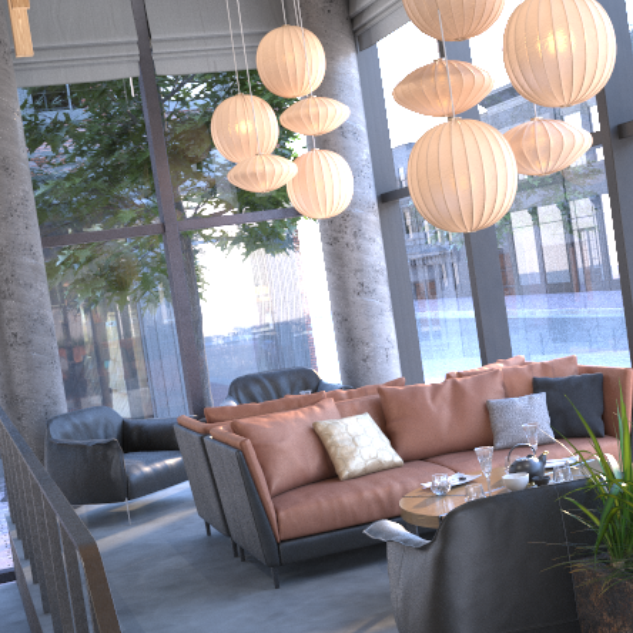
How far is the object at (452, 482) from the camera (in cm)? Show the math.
Edge pixels: (420, 484), (476, 479)
True span: about 25.9 cm
Span in the image = sqrt((476 - 420)^2 + (484 - 479)^2) = 56 px
Focal length: about 1260 px
Distance from the camera = focal length * true span / span in the image = 1260 * 25.9 / 56 = 582.8 cm
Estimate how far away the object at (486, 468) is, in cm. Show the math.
Edge pixels: (475, 447), (489, 494)
True span: about 20.4 cm
Span in the image = sqrt((489 - 475)^2 + (494 - 447)^2) = 49 px
Distance from the camera = focal length * true span / span in the image = 1260 * 20.4 / 49 = 524.6 cm
